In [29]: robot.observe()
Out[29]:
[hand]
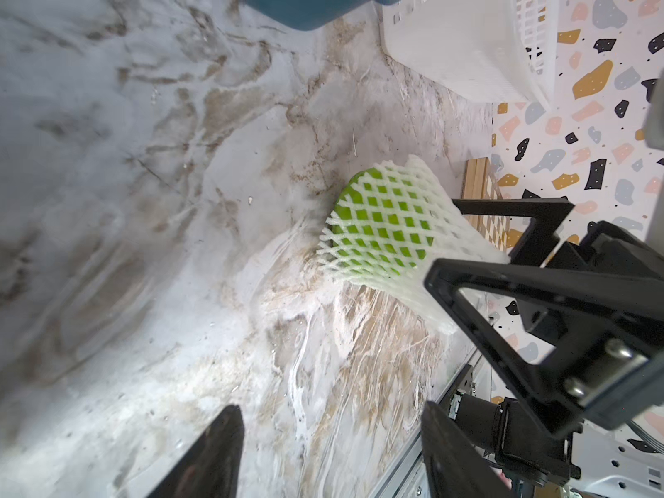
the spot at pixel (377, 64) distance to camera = 9.9 inches
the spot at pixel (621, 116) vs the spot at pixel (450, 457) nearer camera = the spot at pixel (450, 457)
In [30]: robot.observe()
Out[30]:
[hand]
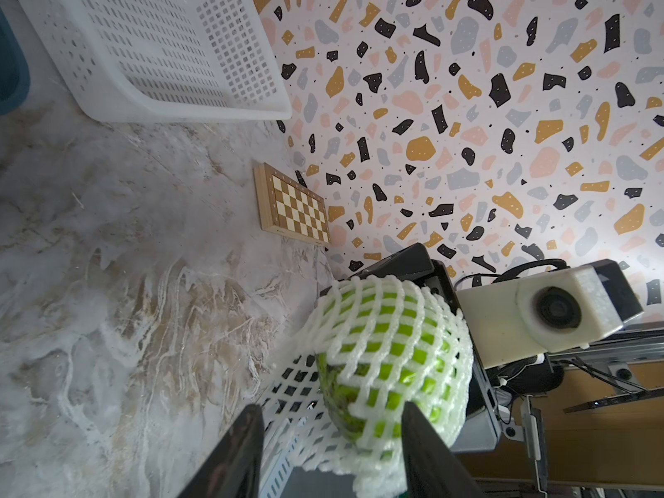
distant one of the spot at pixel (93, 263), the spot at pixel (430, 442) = the spot at pixel (93, 263)
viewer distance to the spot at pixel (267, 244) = 20.9 inches
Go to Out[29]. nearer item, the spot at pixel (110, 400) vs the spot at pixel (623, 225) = the spot at pixel (110, 400)
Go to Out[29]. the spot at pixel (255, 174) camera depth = 6.3 inches
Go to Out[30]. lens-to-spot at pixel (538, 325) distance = 5.6 inches
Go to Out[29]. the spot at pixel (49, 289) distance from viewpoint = 3.9 inches
